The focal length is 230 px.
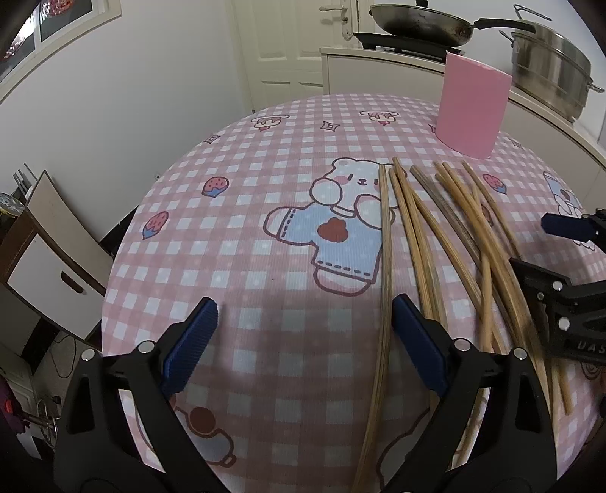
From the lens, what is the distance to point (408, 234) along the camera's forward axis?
0.141 meters

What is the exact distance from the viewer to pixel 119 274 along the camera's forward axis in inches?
5.63

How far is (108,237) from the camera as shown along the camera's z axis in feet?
3.555

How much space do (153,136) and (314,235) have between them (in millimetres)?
1433

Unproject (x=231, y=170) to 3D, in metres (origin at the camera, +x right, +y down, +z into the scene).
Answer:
(-0.070, -0.060, 0.212)

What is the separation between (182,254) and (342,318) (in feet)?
0.383

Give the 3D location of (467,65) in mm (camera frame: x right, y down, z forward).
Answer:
(156, -162, 140)

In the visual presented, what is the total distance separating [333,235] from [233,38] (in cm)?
163.0

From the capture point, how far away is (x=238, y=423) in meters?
0.081

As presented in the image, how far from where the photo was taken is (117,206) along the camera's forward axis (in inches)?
42.75

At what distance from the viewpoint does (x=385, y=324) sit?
0.355 ft

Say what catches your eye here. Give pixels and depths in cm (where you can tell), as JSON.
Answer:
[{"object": "pink checked tablecloth", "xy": [235, 265], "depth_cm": 14.2}, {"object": "low cabinet", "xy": [41, 258]}, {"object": "white door", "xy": [287, 49], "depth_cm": 98.5}, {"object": "wok", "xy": [420, 22]}, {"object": "steel pot", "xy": [548, 64]}, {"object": "upright pink cup", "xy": [472, 110], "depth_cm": 17.0}]

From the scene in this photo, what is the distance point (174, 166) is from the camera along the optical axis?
0.237 m

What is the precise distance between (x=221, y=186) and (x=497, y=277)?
0.731ft

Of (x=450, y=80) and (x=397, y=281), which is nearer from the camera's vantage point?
(x=397, y=281)

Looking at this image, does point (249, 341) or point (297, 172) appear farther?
point (297, 172)

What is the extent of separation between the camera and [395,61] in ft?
1.281
